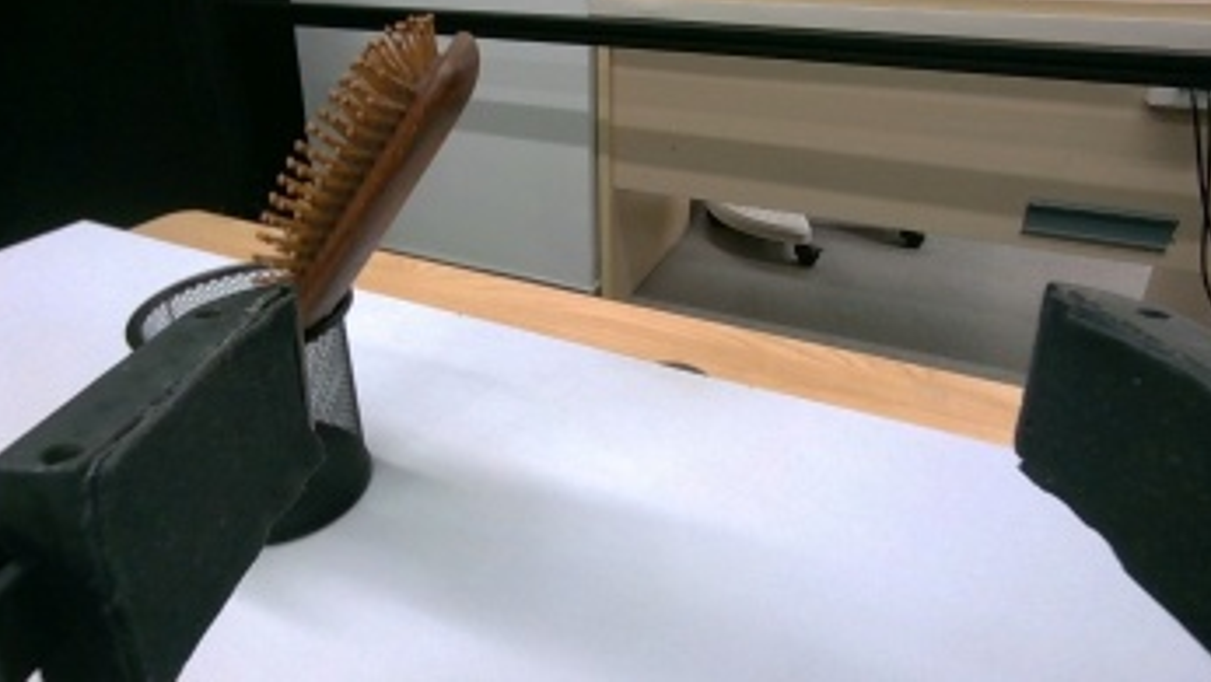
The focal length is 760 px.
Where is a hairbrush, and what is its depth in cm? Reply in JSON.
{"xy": [386, 117], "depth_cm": 26.0}
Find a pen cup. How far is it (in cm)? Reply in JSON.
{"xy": [330, 498], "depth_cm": 34.1}
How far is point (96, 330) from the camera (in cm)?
49.9
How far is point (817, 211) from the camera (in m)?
1.471
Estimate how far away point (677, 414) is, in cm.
41.4
